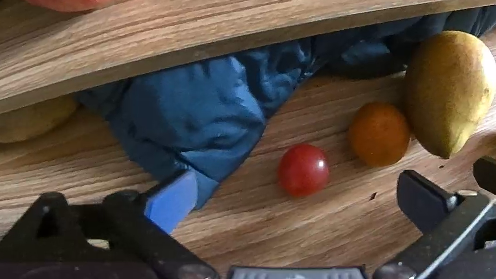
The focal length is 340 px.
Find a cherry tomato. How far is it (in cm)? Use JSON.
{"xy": [304, 170], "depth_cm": 15.5}
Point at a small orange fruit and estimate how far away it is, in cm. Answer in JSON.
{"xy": [379, 135], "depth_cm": 16.2}
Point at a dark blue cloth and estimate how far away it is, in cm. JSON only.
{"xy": [201, 112], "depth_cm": 14.4}
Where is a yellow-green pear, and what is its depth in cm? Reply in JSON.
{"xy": [449, 91], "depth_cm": 15.2}
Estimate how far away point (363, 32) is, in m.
0.160
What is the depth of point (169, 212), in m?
0.108
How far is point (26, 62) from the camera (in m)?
0.110
